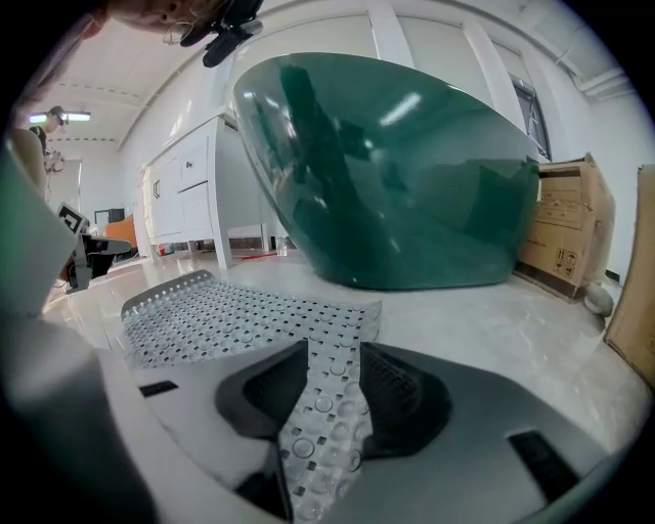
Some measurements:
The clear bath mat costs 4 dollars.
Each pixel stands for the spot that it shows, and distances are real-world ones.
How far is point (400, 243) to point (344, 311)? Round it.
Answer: It's about 0.20 metres.
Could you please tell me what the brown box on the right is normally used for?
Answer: Packing and shipping goods
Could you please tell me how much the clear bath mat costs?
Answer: The clear bath mat costs 4 dollars.
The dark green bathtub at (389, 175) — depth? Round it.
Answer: Somewhere near 0.28 metres.
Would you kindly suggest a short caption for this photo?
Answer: Gripper holding a clear mat near a green tub
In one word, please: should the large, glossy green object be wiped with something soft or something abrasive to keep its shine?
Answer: Soft
